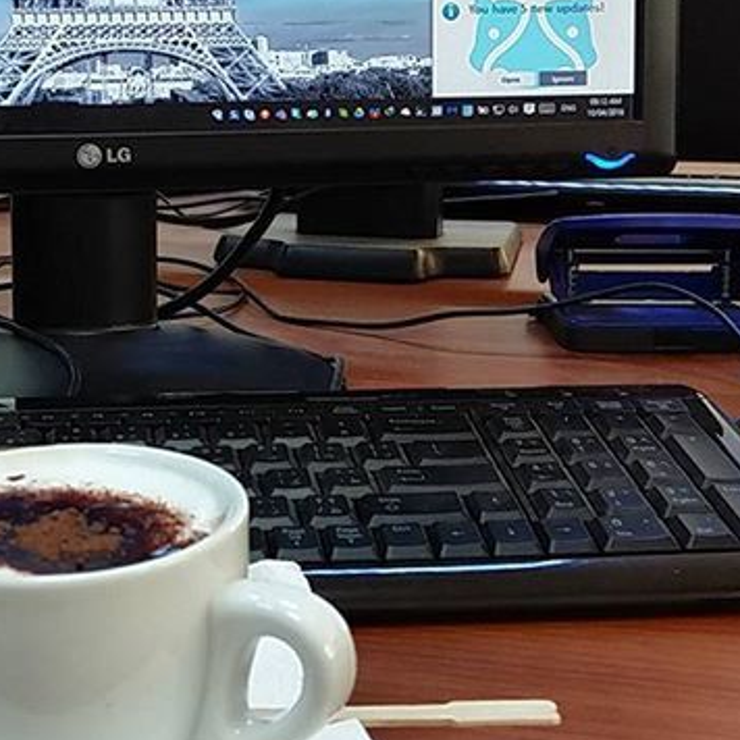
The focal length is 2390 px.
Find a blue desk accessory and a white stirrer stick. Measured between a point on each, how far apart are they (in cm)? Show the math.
Blue desk accessory: at (647, 260), depth: about 115.6 cm
White stirrer stick: at (456, 714), depth: about 73.9 cm
Gap in the image plane: about 18.8 cm
Depth gap = 115.6 - 73.9 = 41.7 cm
Total distance = sqrt(gap in the image plane^2 + depth gap^2) = sqrt(18.8^2 + 41.7^2) = 45.7 cm
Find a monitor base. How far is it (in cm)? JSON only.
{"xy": [96, 368], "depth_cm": 104.5}
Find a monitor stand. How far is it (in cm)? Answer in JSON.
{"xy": [88, 321], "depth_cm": 109.6}
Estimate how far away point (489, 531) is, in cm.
82.8
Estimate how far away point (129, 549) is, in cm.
68.6
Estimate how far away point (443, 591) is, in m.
0.806
